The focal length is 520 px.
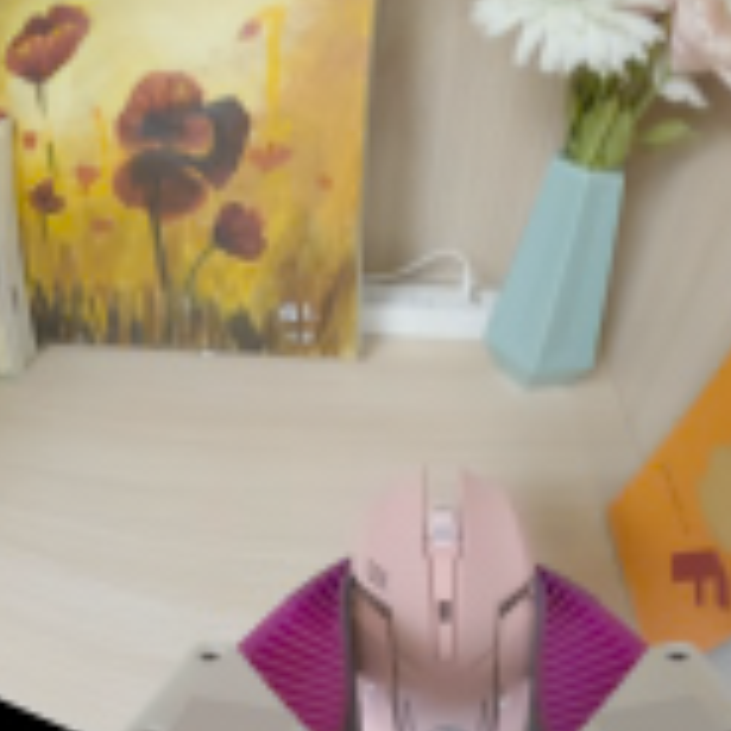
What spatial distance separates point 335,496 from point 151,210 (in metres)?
0.267

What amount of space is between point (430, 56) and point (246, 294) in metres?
0.249

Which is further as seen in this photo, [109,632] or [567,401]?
[567,401]

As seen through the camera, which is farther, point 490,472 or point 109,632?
point 490,472

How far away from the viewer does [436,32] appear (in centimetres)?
35.9

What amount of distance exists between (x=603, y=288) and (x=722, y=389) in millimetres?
143

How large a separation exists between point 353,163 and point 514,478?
260 millimetres

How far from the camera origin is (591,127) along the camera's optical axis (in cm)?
28.4

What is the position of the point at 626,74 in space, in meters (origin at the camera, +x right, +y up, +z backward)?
(0.151, 0.178, -0.248)

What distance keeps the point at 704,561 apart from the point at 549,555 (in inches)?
4.54

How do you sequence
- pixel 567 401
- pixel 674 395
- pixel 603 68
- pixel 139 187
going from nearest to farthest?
1. pixel 603 68
2. pixel 674 395
3. pixel 139 187
4. pixel 567 401

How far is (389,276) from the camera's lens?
19.88 inches

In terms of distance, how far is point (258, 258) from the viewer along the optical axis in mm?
402

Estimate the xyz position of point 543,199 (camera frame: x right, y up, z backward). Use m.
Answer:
(0.121, 0.116, -0.332)

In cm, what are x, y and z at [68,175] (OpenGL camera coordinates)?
(-26.3, 16.1, -37.2)

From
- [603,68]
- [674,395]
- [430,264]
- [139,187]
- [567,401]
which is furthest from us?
[430,264]

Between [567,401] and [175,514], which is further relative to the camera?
[567,401]

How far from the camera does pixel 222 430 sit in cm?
39.8

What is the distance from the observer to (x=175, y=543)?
32.4 centimetres

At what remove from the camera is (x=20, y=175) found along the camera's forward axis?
0.372m

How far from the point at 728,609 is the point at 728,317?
0.595ft

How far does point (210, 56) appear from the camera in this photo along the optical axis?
32.0 centimetres

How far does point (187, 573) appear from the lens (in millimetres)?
308
